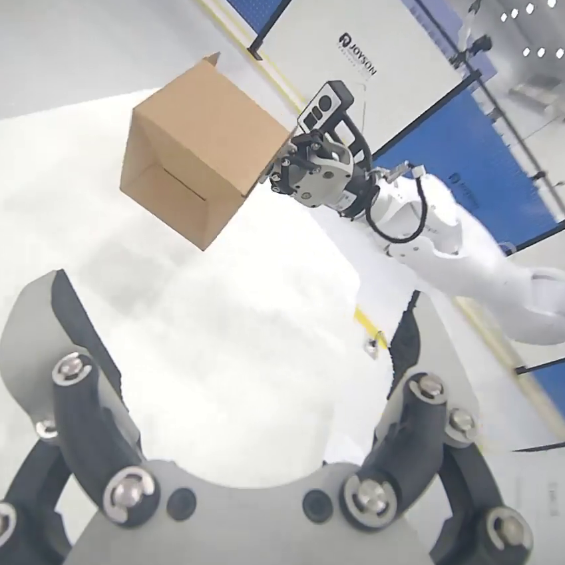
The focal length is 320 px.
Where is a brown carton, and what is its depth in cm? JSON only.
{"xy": [200, 146], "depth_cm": 18.5}
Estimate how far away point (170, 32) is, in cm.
204.2
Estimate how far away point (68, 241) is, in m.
0.34
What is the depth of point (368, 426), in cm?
150.8
